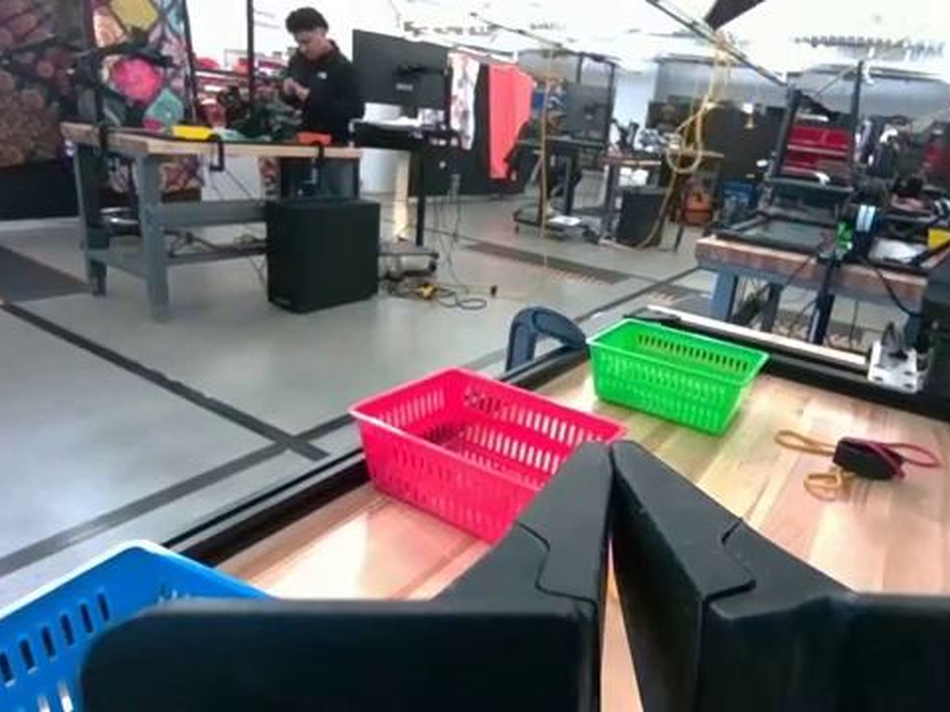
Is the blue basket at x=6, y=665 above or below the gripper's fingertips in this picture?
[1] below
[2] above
1
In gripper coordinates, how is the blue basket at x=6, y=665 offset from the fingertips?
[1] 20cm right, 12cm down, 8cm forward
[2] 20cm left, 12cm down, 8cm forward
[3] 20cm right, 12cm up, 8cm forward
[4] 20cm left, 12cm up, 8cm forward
2
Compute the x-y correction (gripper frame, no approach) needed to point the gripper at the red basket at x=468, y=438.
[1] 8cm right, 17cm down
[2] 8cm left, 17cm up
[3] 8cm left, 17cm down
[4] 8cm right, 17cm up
3
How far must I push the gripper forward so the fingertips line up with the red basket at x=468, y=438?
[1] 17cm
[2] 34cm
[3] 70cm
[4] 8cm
2
